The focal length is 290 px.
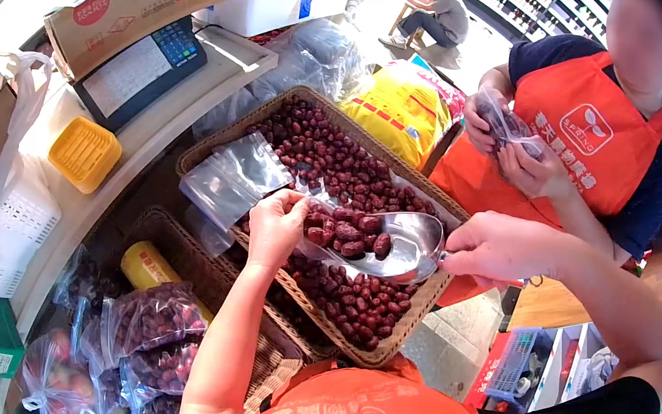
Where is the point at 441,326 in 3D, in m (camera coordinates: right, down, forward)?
(0.574, 0.599, 1.294)

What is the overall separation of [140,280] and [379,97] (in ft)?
2.563

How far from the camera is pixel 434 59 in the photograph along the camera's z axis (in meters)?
2.065

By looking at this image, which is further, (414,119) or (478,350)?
(478,350)

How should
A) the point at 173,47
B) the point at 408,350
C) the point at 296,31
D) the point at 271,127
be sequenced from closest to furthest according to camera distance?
the point at 173,47, the point at 271,127, the point at 296,31, the point at 408,350

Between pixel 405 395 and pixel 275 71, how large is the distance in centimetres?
75.8

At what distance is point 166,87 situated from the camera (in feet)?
1.585

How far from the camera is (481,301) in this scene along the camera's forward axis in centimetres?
138.9

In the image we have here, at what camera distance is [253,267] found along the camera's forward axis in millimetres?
309

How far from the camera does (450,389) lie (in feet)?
3.713

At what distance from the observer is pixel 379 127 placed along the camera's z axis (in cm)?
77.3

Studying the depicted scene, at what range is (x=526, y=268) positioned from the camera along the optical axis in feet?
0.617

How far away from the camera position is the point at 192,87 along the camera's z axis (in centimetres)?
50.4

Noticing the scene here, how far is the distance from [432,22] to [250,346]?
2.472 m

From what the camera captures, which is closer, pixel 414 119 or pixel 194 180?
pixel 194 180

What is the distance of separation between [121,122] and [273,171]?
1.156 ft

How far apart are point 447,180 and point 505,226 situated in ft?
1.526

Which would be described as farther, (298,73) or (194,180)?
(298,73)

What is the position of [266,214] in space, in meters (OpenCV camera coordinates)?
(-0.077, 0.008, 0.335)

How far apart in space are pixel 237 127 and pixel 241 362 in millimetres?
502

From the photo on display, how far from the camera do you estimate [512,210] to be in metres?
0.487

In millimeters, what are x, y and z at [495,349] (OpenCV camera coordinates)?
(897, 733, 1201)

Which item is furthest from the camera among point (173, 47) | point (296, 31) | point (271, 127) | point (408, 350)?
point (408, 350)
